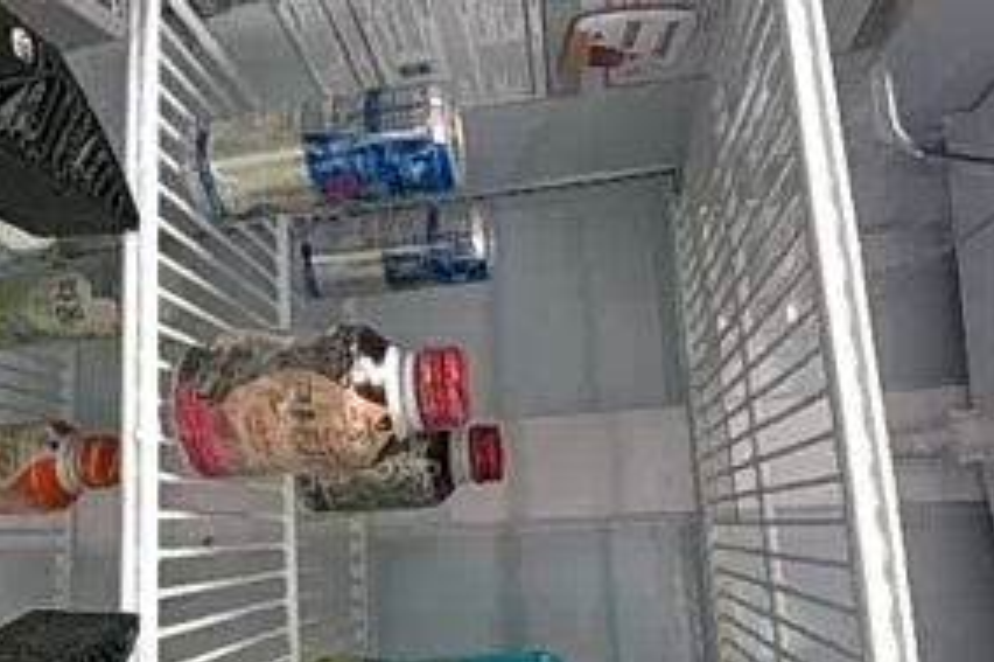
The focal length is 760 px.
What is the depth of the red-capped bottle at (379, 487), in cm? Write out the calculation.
True span ≈ 12.8 cm
Edges: (314, 510), (502, 445)
Span in pixels = √((502 - 314)² + (510 - 445)²) = 199 px
Distance from the camera = focal length × true span / span in pixels = 760 × 12.8 / 199 = 48.9 cm
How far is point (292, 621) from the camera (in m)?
0.466
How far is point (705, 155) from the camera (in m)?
0.501
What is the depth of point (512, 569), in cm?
62.7
